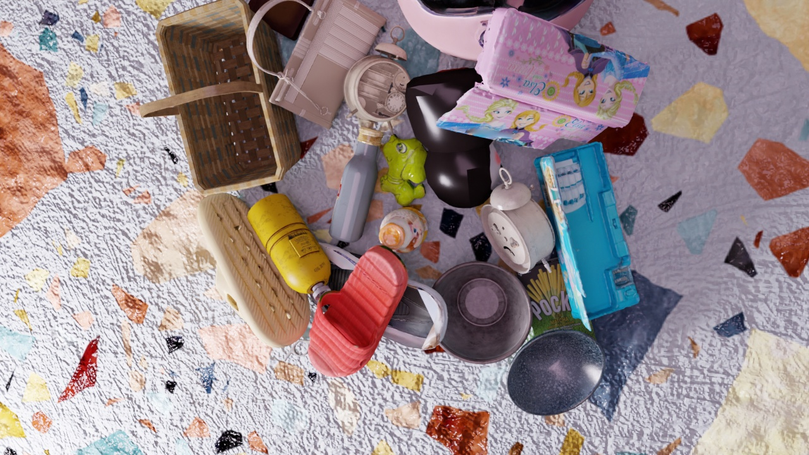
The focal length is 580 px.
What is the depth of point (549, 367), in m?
0.757
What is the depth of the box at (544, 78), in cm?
66.4
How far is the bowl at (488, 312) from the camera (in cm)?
82.5
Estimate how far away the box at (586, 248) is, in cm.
75.3
